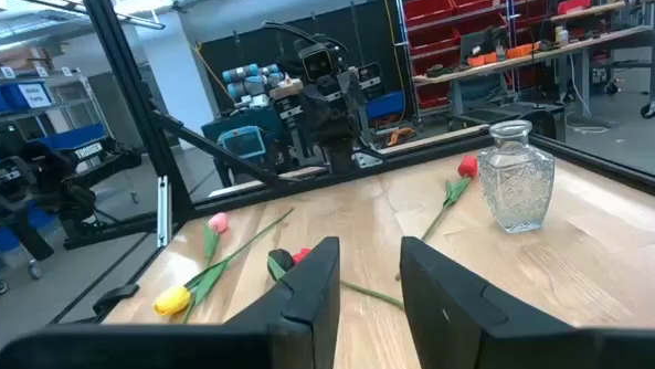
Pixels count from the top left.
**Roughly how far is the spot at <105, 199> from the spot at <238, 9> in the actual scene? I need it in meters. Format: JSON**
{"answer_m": 3.15}

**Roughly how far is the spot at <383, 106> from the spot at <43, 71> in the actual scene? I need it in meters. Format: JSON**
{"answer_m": 4.04}

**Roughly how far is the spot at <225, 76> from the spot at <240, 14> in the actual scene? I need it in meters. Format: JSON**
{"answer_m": 2.91}

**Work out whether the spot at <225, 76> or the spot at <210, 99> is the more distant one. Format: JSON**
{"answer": "spot at <210, 99>"}

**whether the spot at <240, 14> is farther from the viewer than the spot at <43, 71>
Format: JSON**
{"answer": true}

